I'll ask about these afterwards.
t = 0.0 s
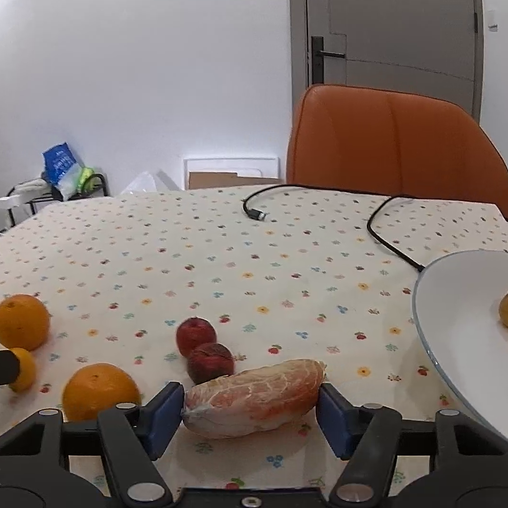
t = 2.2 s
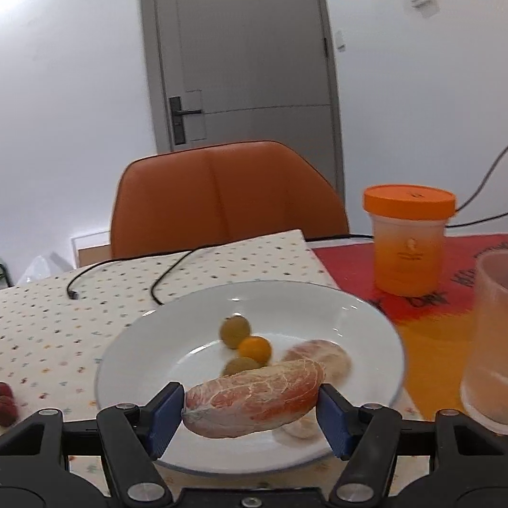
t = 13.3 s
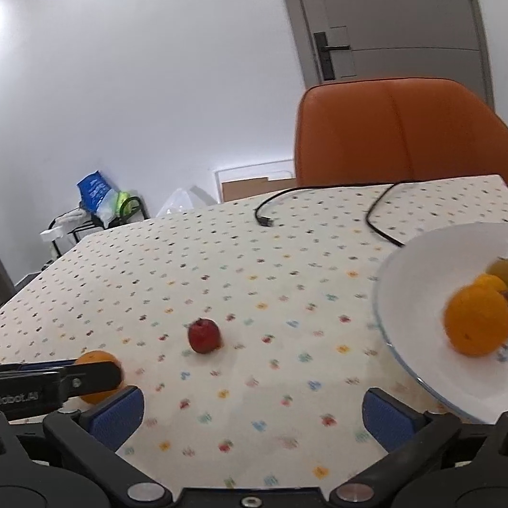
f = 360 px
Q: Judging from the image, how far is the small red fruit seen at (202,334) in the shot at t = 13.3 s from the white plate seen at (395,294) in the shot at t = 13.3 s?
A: Approximately 133 millimeters.
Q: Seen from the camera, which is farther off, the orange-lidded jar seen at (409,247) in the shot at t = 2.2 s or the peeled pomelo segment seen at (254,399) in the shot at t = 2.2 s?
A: The orange-lidded jar.
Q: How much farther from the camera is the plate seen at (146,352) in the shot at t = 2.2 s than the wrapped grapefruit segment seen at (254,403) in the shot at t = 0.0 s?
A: 145 millimeters.
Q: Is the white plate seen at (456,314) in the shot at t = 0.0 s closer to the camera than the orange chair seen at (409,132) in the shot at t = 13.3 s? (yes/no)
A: Yes.
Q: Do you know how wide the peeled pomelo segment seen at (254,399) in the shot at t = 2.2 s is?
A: Approximately 23 millimeters.
